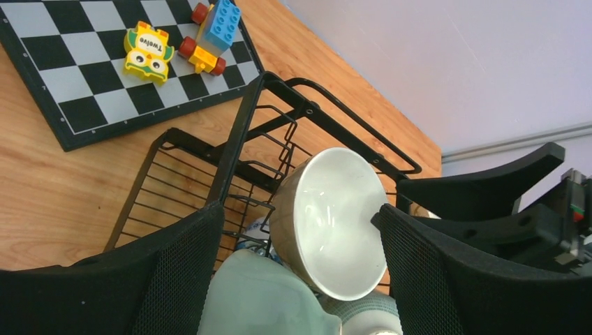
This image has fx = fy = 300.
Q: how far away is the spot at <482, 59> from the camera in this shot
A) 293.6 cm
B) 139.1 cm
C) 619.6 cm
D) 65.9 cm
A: D) 65.9 cm
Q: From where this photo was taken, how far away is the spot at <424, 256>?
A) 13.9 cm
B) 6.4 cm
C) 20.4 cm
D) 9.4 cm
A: D) 9.4 cm
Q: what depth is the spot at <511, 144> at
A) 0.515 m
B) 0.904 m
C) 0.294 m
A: B) 0.904 m
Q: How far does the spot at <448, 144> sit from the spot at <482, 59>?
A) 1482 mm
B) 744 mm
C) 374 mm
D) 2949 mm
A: C) 374 mm
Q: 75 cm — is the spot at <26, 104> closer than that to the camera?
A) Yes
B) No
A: A) Yes
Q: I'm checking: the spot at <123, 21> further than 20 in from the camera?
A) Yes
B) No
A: B) No
